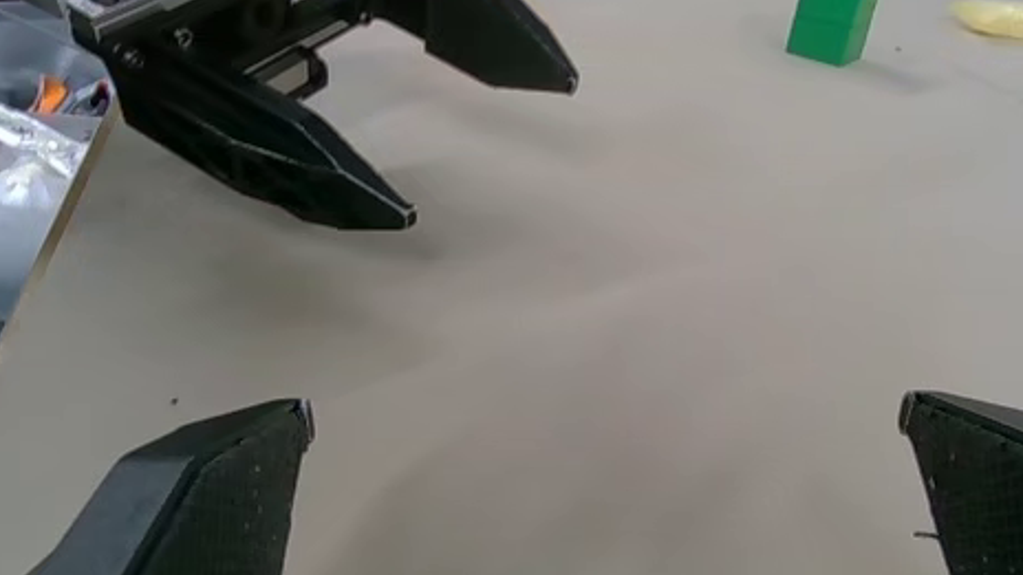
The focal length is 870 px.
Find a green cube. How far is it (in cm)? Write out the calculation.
Location: (832, 18)
Edges: (797, 4), (870, 22)
Span in the image = √((870 − 797)² + (22 − 4)²) = 75 px
Physical span ≈ 3.8 cm
Depth = focal length × physical span / span in the image = 870 × 3.8 / 75 = 44.1 cm
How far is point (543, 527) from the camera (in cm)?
15.3
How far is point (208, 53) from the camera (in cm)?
21.3
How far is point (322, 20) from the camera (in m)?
0.25
